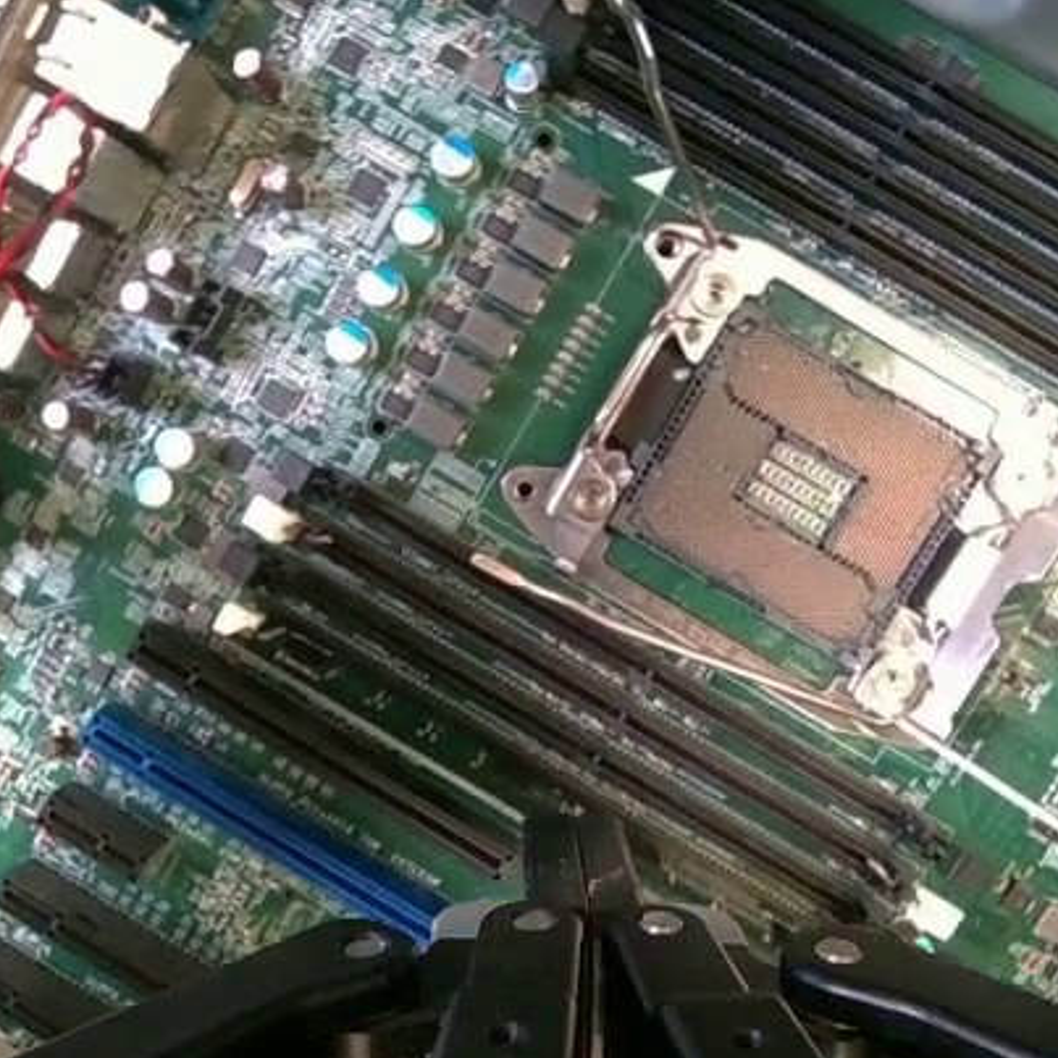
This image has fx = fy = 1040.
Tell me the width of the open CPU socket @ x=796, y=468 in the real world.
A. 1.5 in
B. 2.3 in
B.
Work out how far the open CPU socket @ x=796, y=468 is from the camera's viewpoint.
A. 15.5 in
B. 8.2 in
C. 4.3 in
B.
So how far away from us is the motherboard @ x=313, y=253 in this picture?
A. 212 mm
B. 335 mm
A.
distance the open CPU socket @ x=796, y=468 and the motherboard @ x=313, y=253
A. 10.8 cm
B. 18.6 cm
A.
